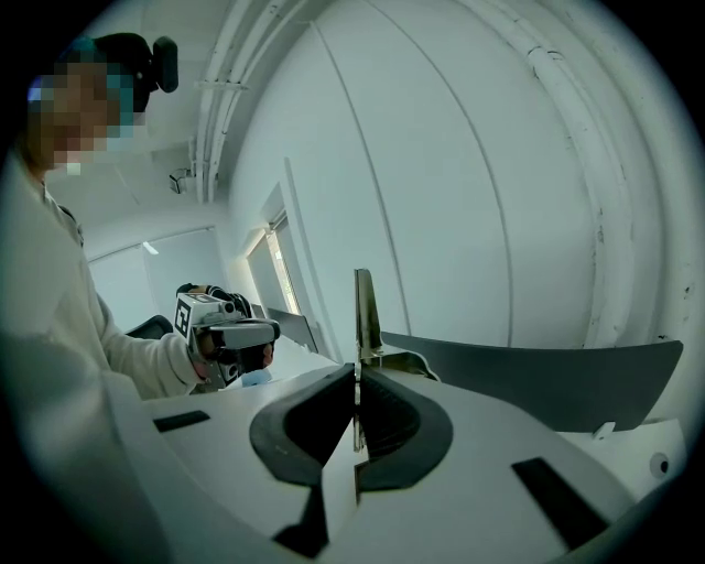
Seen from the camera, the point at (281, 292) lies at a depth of 162.7 cm.
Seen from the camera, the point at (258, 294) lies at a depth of 246.8 cm.
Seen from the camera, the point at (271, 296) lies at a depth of 192.5 cm.
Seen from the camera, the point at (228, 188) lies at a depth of 200.4 cm.
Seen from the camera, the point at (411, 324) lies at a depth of 52.5 cm.
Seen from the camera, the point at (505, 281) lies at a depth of 30.7 cm.
